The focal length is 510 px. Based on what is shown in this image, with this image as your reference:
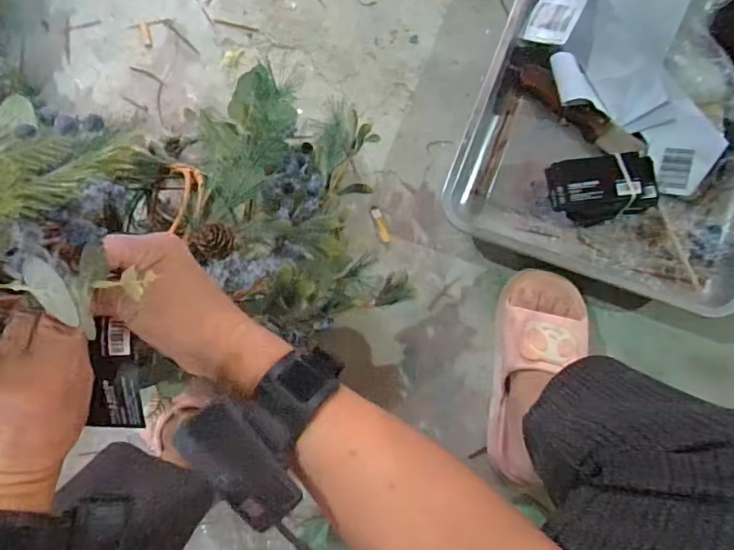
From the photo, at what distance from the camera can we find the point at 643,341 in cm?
63.1

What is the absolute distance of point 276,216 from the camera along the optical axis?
0.482 m

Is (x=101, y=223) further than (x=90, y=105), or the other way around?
(x=90, y=105)

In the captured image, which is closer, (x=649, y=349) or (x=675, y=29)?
(x=675, y=29)

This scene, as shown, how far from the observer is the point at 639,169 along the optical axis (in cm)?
56.5

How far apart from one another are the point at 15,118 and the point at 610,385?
0.477 m

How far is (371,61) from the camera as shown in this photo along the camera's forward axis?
67.4 cm

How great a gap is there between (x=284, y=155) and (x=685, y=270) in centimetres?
48.8

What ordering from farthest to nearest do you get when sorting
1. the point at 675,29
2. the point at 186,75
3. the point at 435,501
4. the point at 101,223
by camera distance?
1. the point at 186,75
2. the point at 675,29
3. the point at 101,223
4. the point at 435,501

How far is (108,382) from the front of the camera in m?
0.313

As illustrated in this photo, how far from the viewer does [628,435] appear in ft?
0.887

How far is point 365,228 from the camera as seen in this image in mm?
668

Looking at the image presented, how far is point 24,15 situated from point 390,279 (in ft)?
2.225

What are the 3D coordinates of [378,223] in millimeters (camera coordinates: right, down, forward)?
(15, -68, 667)

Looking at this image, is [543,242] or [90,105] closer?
[543,242]

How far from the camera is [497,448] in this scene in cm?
61.1

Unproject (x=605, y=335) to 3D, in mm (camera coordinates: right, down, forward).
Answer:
(300, 76, 646)

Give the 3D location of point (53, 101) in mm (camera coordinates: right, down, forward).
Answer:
(-459, -255, 732)

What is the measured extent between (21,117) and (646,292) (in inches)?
24.45

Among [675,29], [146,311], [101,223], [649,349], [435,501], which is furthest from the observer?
[649,349]

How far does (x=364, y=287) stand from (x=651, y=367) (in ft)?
1.205

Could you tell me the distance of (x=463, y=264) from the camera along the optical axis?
2.139 ft

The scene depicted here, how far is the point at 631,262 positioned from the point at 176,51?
26.19 inches
